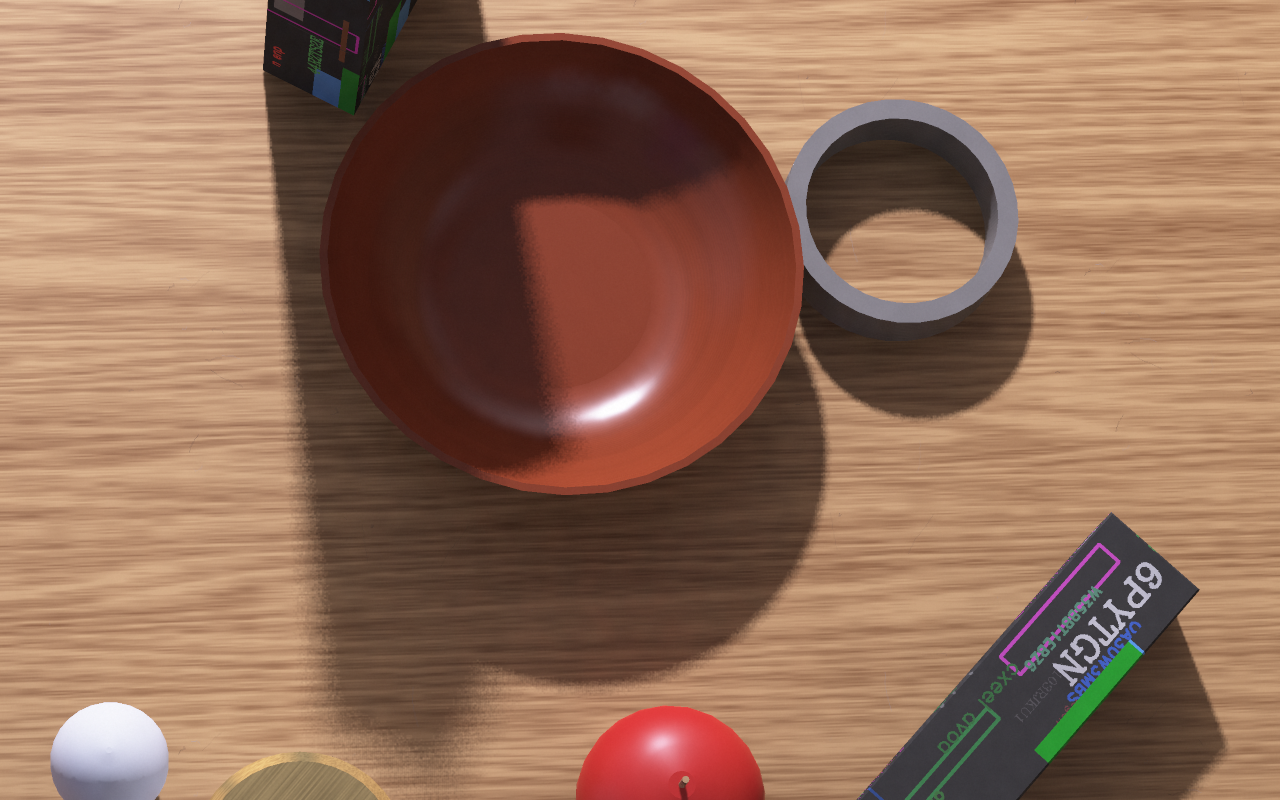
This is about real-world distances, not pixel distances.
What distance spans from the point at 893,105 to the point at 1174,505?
0.191m

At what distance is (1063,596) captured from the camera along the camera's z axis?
139.9 centimetres

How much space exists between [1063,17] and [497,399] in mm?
285

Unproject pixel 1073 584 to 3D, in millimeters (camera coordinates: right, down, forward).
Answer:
(163, 69, 1401)

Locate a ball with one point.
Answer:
[109, 755]

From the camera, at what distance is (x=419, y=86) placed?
141.9cm

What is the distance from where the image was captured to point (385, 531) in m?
1.412

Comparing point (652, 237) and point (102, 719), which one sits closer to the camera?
point (102, 719)

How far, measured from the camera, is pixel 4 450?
1403mm

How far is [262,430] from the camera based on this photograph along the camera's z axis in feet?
4.651

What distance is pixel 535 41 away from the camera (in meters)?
1.428

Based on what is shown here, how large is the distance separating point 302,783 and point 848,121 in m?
0.362

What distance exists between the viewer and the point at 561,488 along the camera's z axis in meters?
1.379

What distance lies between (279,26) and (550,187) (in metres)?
0.126

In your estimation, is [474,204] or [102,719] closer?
[102,719]

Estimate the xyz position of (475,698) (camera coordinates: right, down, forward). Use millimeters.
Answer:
(-62, 112, 1398)

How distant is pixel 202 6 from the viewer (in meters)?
1.463
